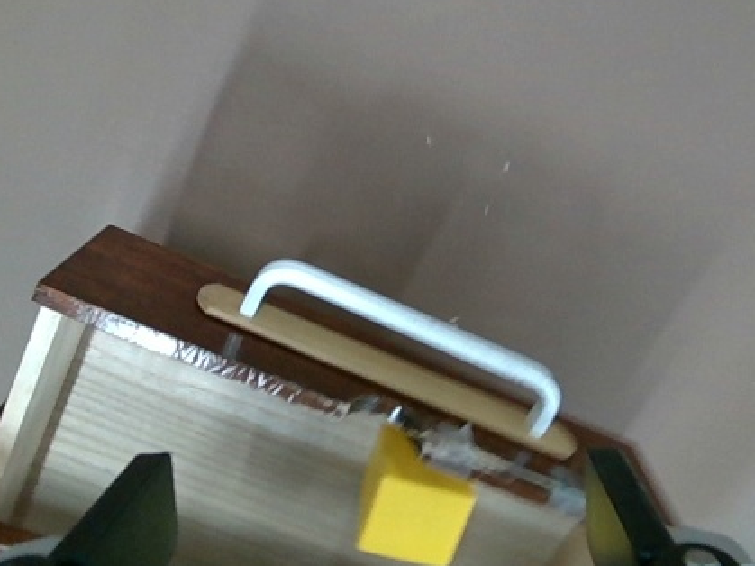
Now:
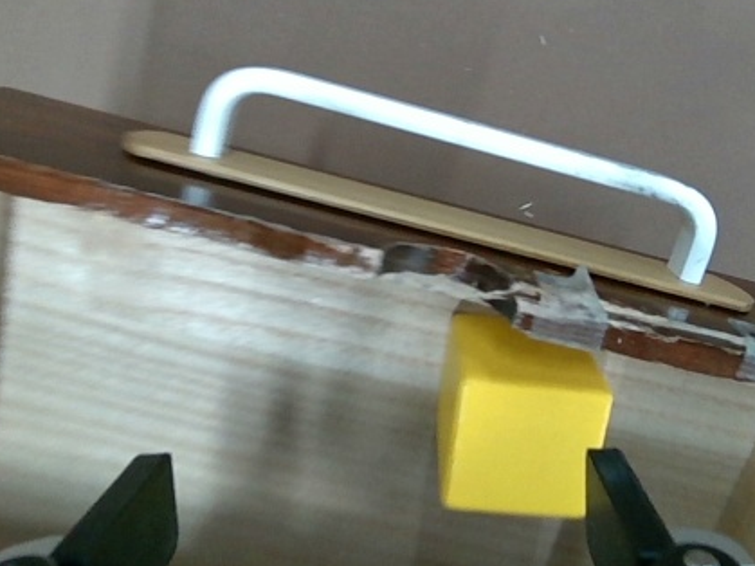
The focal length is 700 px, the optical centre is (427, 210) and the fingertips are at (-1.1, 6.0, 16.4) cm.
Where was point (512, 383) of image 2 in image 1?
[414, 483]
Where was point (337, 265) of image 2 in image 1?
[322, 412]
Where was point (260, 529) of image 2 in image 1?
[229, 537]
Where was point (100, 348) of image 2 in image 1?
[140, 403]
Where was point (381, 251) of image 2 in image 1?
[349, 404]
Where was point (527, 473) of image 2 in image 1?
[414, 536]
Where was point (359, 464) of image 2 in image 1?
[303, 503]
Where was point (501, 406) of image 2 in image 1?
[405, 495]
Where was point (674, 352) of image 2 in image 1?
[512, 486]
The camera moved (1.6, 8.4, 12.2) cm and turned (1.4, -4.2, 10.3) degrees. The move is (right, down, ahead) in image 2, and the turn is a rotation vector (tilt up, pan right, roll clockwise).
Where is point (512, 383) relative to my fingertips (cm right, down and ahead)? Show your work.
In image 1: (414, 483)
Lens distortion: small
Without the rotation = (414, 483) rotated by (-1.4, 4.2, -10.3) degrees = (517, 497)
Shift in y = 497 - 383 = 114 px
Pixels from centre = 497 - 210 = 287 px
Depth = (focal length * move down - pixels from centre * move ahead) / shift = (700 * 8.4 - 287 * 12.2) / 114 = (5880 - 3501.4) / 114 = 2378.6 / 114 = 20.9 cm
Right of the camera = (x - centre x) * depth / focal length = (512 - 427) * 20.9 / 700 = 2.5 cm
Down from the camera = (y - centre y) * depth / focal length = (383 - 210) * 20.9 / 700 = 5.2 cm
From the fingertips = (right, down, depth) - fingertips = (2.5, 5.2, 20.9) - (-1.1, 6.0, 16.4) = (3.6, -0.8, 4.5) cm
Would the fingertips close on that exact spot? no
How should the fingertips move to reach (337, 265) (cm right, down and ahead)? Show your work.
In image 1: (322, 412)
Lens distortion: small
Without the rotation = (322, 412) rotated by (-1.4, 4.2, -10.3) degrees = (412, 440)
Shift in y = 440 - 265 = 175 px
Pixels from centre = 440 - 210 = 230 px
Depth = (focal length * move down - pixels from centre * move ahead) / shift = (700 * 8.4 - 230 * 12.2) / 175 = (5880 - 2806) / 175 = 3074 / 175 = 17.6 cm
Right of the camera = (x - centre x) * depth / focal length = (337 - 427) * 17.6 / 700 = -2.3 cm
Down from the camera = (y - centre y) * depth / focal length = (265 - 210) * 17.6 / 700 = 1.4 cm
From the fingertips = (right, down, depth) - fingertips = (-2.3, 1.4, 17.6) - (-1.1, 6.0, 16.4) = (-1.2, -4.6, 1.2) cm
Would the fingertips close on that exact spot? no
